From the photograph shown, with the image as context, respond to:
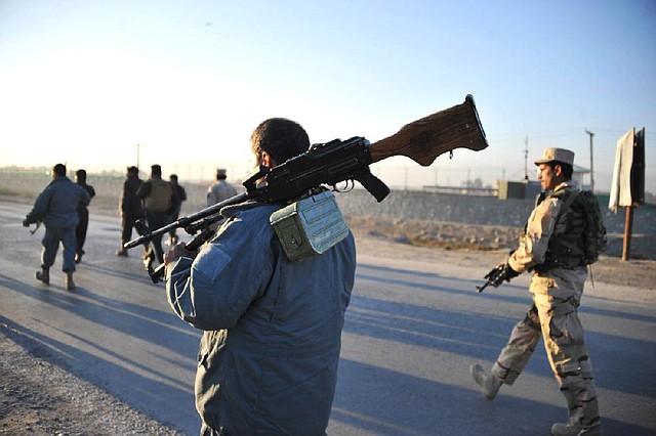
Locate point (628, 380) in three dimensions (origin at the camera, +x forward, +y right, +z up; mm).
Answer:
(4359, 2577, -1392)

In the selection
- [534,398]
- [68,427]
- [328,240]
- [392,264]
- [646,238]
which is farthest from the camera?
[646,238]

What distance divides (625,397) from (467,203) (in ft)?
93.3

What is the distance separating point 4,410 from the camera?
3418 millimetres

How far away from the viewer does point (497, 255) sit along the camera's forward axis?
12320 millimetres

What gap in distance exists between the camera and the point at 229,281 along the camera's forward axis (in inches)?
67.5

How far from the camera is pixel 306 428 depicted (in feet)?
6.30

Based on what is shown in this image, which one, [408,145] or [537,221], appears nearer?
[408,145]

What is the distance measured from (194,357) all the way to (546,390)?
306 centimetres

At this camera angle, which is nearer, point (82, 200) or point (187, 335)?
point (187, 335)

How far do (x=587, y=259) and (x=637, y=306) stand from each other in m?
4.09

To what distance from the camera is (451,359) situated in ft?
15.7

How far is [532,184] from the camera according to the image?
1246 inches

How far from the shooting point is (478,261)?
11.3 meters

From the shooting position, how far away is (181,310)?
1770 millimetres

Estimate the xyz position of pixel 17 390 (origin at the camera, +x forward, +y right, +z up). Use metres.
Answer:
(3.75, -2.29, -1.27)

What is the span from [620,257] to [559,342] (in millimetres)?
10645

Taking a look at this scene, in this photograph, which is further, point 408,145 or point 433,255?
point 433,255

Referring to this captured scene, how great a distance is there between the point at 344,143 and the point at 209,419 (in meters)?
1.16

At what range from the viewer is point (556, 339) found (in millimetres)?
3434

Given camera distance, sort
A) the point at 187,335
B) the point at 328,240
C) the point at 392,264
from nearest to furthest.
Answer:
the point at 328,240 < the point at 187,335 < the point at 392,264

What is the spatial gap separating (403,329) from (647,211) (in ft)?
90.7

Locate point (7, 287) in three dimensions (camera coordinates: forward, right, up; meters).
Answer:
(7.10, -4.47, -0.97)
